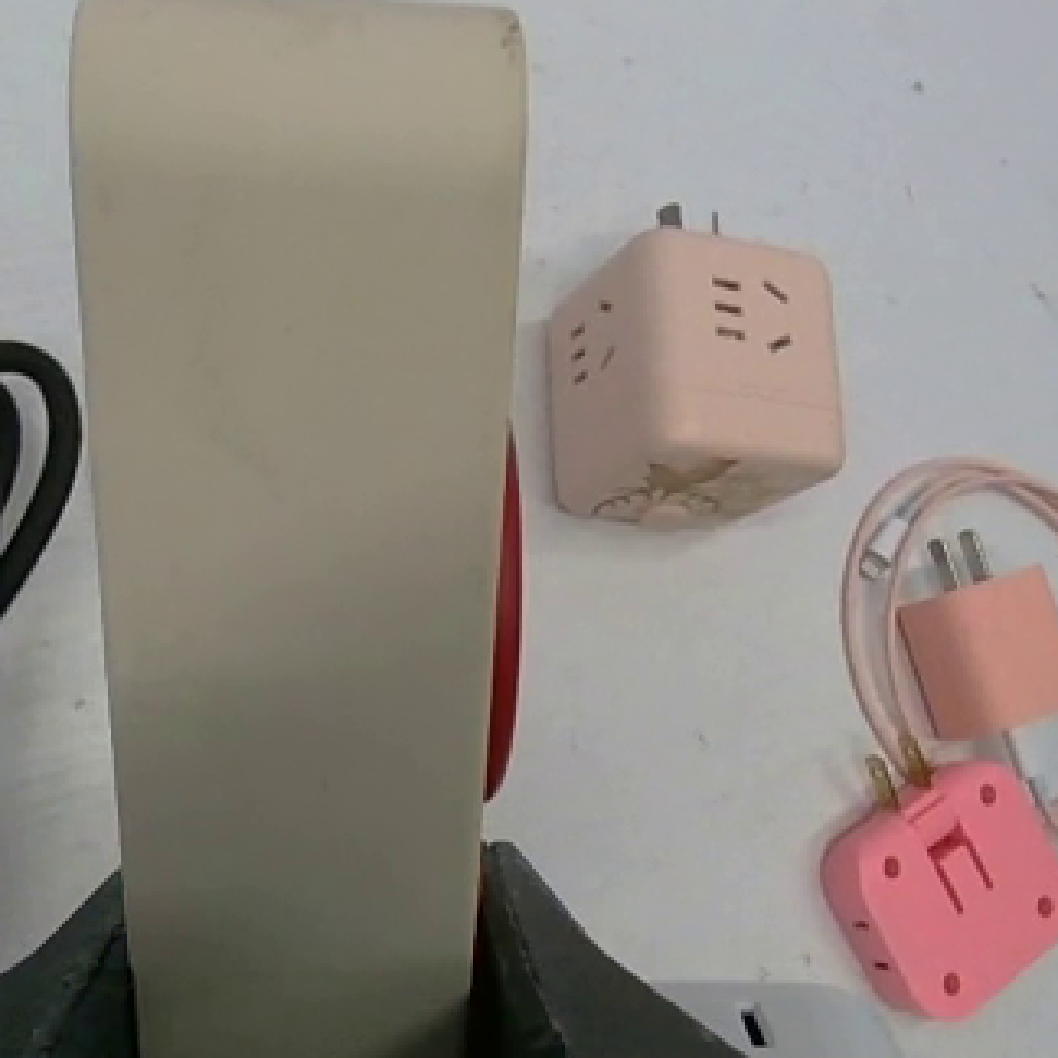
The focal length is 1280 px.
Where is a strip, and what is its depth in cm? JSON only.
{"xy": [292, 442], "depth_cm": 8.3}
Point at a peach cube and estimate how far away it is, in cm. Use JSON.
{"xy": [693, 377], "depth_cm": 29.6}
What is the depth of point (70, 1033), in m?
0.090
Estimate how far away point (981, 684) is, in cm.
35.4
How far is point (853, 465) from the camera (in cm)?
38.4
